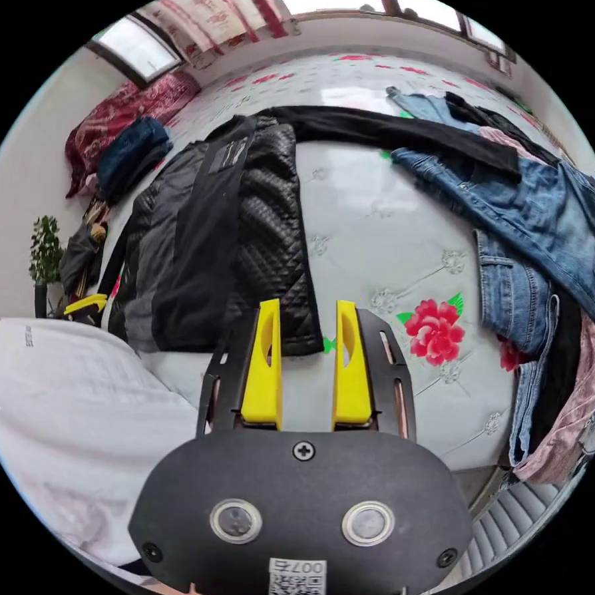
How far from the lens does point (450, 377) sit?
0.163m

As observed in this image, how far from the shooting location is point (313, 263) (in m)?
0.236

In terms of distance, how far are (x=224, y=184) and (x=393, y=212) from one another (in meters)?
0.298

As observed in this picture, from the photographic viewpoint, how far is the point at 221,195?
0.298 metres

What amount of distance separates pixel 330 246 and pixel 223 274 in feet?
0.497

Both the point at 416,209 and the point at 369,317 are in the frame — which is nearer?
the point at 369,317

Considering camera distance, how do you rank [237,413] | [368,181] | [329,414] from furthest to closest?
[368,181], [329,414], [237,413]

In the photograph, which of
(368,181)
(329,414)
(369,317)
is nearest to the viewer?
(369,317)

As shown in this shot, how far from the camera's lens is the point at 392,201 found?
0.229m

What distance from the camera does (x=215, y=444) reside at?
0.137 feet

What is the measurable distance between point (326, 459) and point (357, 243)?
0.231 meters

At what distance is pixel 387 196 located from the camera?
9.16 inches

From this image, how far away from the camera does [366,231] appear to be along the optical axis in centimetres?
22.9

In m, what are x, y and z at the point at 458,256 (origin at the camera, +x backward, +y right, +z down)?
(-0.189, 0.211, -0.057)

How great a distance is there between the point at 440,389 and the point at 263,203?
0.339 metres

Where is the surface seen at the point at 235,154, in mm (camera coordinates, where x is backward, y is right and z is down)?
(-332, -135, -314)

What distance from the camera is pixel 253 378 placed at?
70mm

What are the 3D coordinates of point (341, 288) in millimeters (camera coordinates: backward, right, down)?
(-221, 53, -11)

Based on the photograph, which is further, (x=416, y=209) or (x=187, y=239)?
(x=187, y=239)

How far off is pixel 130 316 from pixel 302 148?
1.585ft

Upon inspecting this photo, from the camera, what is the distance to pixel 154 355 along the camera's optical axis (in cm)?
27.6

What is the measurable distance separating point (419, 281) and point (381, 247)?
63 mm
